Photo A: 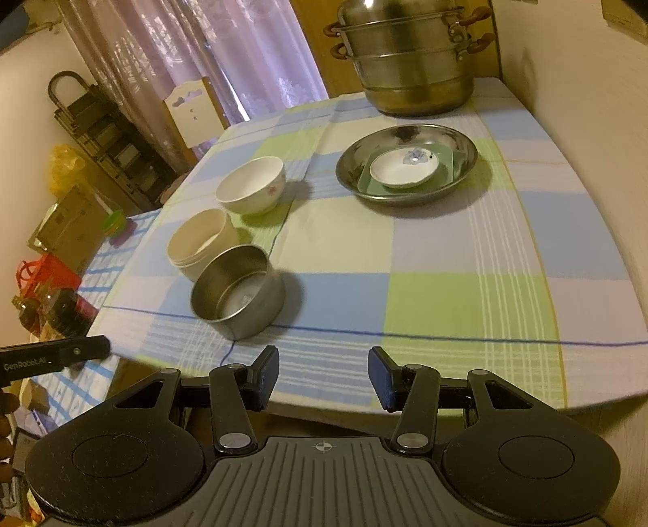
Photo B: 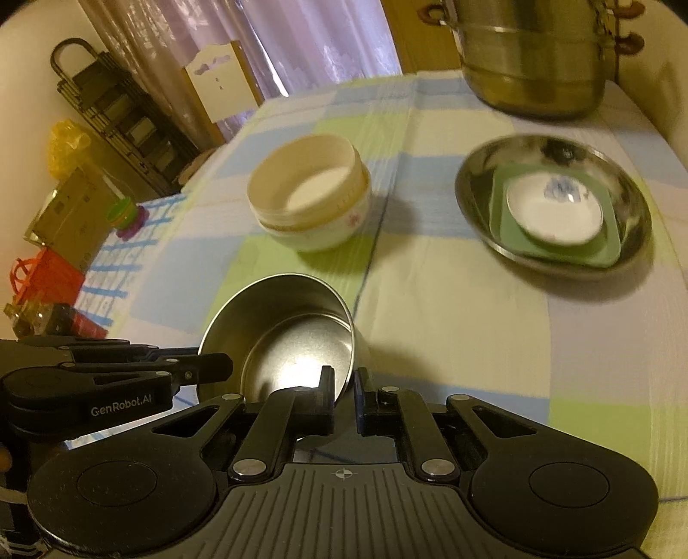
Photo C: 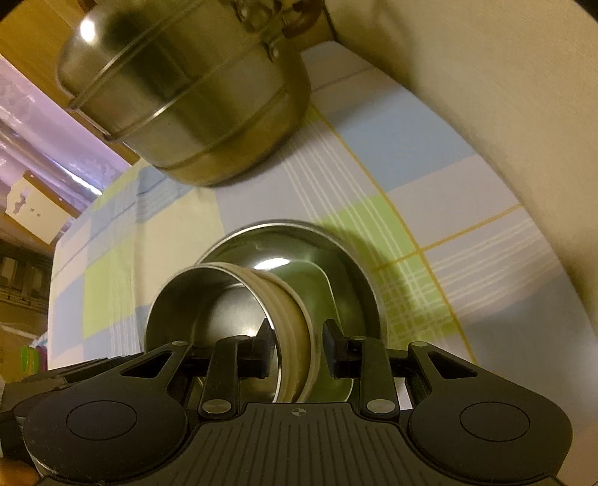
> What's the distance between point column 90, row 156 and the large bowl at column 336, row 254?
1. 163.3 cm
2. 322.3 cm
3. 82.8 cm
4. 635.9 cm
1.
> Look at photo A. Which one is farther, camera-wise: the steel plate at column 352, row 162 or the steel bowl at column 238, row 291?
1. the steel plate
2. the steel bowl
1.
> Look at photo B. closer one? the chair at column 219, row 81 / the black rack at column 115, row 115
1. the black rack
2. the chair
2.
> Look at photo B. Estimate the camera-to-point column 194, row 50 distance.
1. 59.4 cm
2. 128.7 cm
2.
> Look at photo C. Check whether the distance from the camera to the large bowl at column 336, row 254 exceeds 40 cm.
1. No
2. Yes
1.
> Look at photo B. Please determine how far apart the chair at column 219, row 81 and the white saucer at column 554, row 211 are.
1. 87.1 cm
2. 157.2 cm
2.
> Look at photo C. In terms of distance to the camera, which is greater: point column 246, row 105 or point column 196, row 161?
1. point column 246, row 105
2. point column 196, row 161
2.
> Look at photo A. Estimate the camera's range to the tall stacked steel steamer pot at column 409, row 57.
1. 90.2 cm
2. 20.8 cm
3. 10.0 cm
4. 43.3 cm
4.
